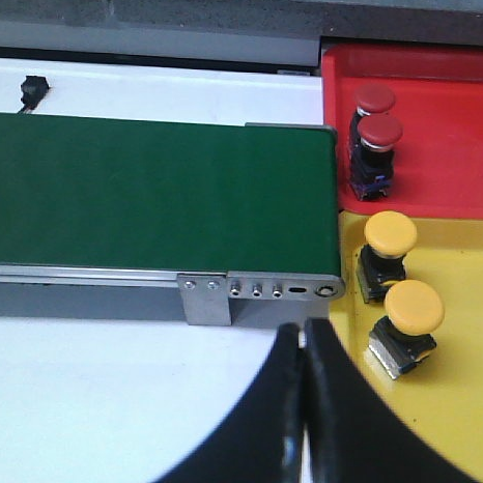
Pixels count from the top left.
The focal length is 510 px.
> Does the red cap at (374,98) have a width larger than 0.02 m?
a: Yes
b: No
a
